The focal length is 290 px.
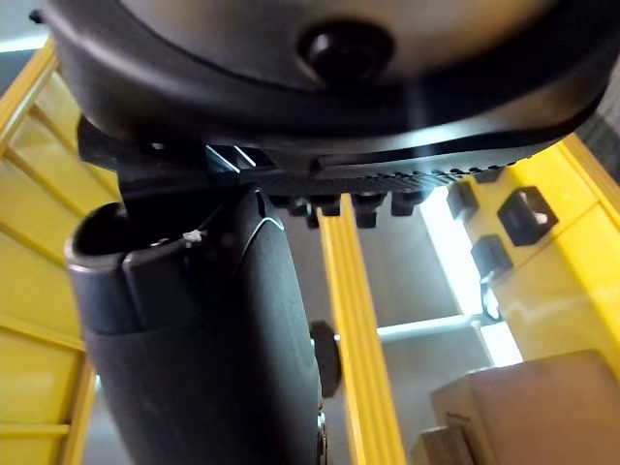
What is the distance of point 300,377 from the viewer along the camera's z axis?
0.270 feet

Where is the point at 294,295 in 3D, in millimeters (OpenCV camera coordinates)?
(-6, 17, 86)

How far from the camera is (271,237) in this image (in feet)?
0.249

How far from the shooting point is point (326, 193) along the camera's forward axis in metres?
0.091

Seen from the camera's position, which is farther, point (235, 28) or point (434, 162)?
point (434, 162)

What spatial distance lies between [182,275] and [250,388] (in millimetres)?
30

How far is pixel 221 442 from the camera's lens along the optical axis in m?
0.062

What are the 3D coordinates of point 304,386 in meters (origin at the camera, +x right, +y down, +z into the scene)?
(-0.003, 0.043, 0.084)

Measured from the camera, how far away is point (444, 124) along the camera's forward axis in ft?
0.191

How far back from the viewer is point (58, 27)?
0.164 feet

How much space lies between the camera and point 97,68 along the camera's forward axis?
0.051 m

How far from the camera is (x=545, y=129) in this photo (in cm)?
6.8

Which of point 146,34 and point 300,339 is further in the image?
point 300,339

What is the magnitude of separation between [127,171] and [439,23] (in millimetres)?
68

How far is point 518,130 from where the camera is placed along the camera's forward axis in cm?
6.6

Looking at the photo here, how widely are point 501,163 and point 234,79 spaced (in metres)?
0.069

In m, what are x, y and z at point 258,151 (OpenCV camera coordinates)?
(-0.014, -0.021, 0.071)

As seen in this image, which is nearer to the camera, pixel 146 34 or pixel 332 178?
pixel 146 34

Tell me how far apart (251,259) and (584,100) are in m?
0.079

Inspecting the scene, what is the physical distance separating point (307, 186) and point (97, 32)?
0.175 ft
